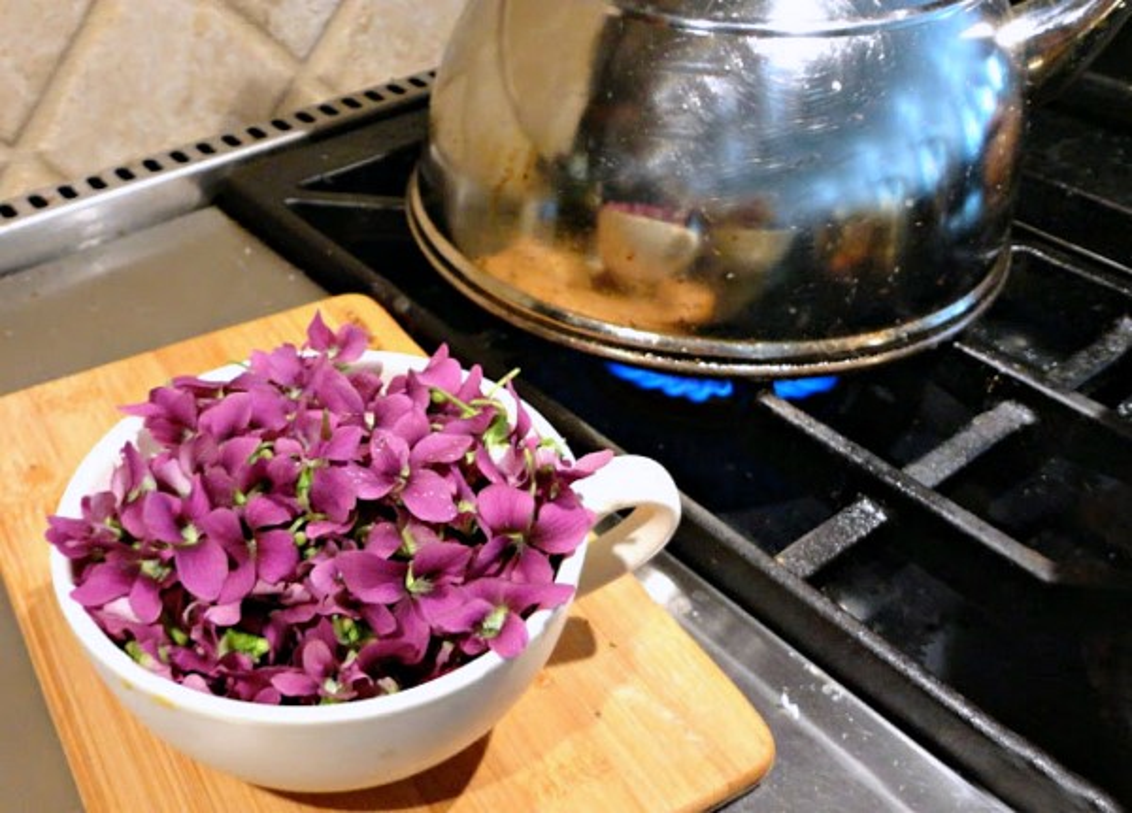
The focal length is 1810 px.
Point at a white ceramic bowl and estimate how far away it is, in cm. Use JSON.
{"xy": [374, 719], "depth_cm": 38.8}
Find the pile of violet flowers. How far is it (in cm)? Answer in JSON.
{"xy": [327, 525], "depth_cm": 40.5}
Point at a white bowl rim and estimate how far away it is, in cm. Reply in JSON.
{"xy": [253, 708], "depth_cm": 38.6}
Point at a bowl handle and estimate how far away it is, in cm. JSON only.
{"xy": [636, 525], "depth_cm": 44.8}
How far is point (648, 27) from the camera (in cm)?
51.5
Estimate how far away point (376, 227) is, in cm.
64.7
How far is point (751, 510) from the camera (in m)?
0.560
